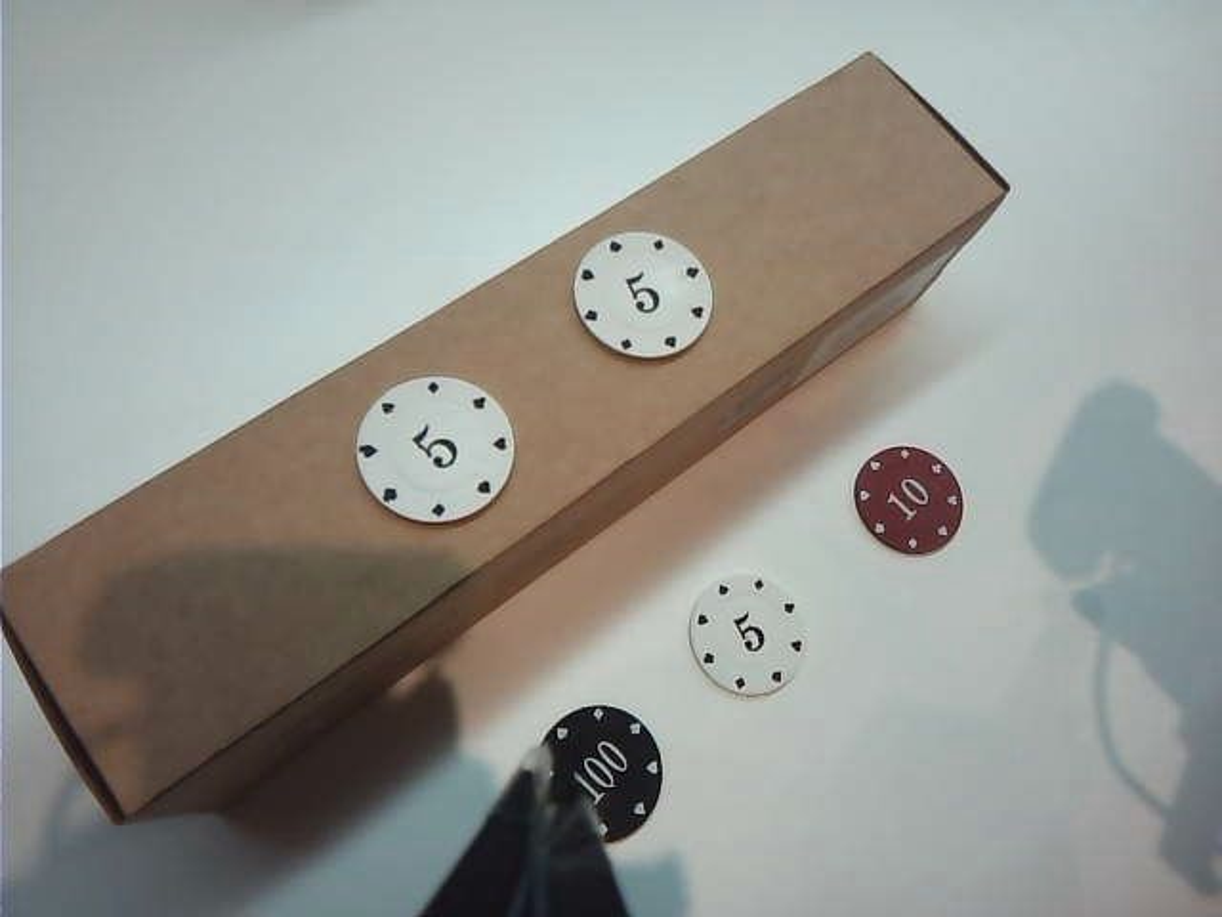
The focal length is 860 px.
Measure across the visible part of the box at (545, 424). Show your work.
Actual size ~ 29.1 cm
Edge pixels: (52, 721), (983, 162)
Size in the image = sqrt((983 - 52)**2 + (721 - 162)**2) = 1086 px
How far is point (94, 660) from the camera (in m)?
0.19
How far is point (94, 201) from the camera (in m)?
0.30
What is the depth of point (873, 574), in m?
0.29
